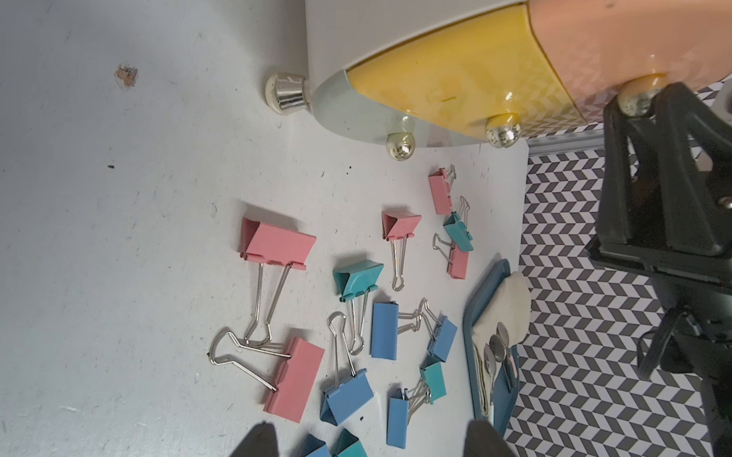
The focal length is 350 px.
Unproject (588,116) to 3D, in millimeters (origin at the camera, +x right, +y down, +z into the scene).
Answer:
(144, -68, 235)

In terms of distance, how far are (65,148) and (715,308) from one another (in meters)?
0.370

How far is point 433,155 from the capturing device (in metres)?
0.477

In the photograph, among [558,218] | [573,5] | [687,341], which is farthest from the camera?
[558,218]

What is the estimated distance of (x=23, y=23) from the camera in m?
0.145

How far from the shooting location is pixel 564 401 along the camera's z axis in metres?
0.771

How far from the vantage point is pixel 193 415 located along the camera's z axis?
20.9 cm

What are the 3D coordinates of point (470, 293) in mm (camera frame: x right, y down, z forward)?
(171, 100, 592)

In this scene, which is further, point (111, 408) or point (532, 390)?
point (532, 390)

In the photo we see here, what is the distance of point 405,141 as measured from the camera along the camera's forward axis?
28.0 centimetres

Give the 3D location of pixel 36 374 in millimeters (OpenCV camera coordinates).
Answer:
(-147, 61, 150)

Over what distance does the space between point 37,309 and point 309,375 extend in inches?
6.73

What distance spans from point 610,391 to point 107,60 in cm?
92.0

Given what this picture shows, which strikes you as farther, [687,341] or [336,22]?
[687,341]

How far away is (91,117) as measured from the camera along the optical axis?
16.5 centimetres

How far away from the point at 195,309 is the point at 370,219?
193mm

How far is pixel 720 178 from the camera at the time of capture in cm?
20.6

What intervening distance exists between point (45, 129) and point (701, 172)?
0.344 metres

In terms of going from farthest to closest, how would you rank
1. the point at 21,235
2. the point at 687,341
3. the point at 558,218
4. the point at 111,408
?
the point at 558,218 > the point at 687,341 > the point at 111,408 > the point at 21,235

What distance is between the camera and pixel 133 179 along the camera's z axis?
0.180 m

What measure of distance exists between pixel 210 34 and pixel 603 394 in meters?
0.887

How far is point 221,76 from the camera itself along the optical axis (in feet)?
0.724

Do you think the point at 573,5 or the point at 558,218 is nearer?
the point at 573,5
